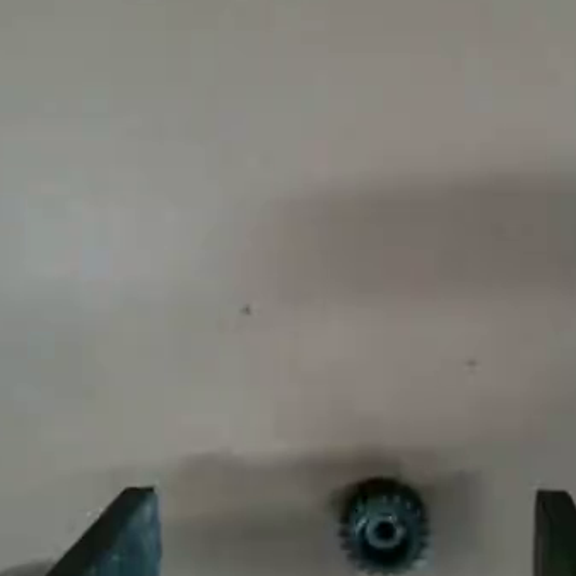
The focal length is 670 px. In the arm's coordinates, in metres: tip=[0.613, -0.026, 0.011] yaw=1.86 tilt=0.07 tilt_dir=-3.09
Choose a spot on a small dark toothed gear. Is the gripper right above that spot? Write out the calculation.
Small dark toothed gear: pixel (385, 517)
Going straight down, the gripper lands at: (352, 486)
Error right in the picture ~ 0.008 m
Error up in the picture ~ -0.007 m
Picture right, in the arm's axes = (cos(yaw), sin(yaw)) = (cos(1.86), sin(1.86)) = (-0.285, 0.958)
Picture up, in the arm's axes = (-sin(yaw), cos(yaw)) = (-0.958, -0.285)
Move = error right * picture right + error up * picture up = 0.008 * (-0.285, 0.958) + (-0.007) * (-0.958, -0.285) = (0.004, 0.010) m
New position = tip + move = (0.613, -0.026) + (0.004, 0.010) = (0.617, -0.016) m
Distance to move = sqrt(0.004**2 + 0.010**2) = 0.011 m
Lined up (within 0.02 m)? 0.011 < 0.02, so yes
